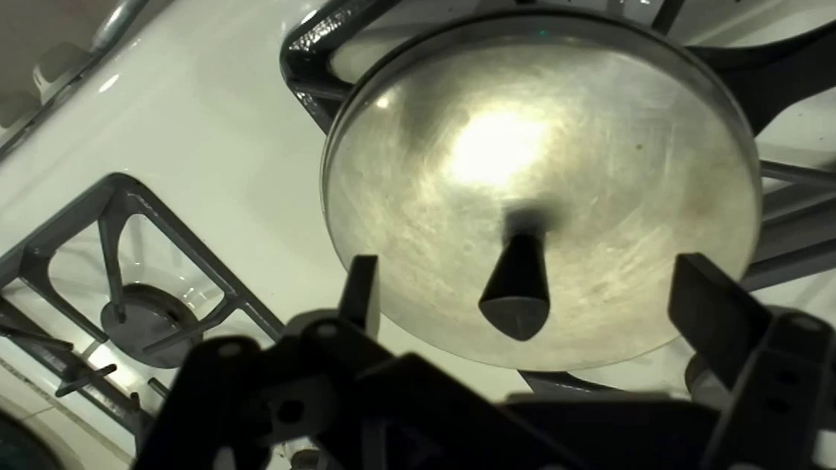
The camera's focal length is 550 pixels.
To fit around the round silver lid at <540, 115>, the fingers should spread 15 centimeters.
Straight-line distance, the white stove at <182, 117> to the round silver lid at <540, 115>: 24 centimeters.
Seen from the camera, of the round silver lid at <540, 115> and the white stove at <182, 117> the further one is the white stove.
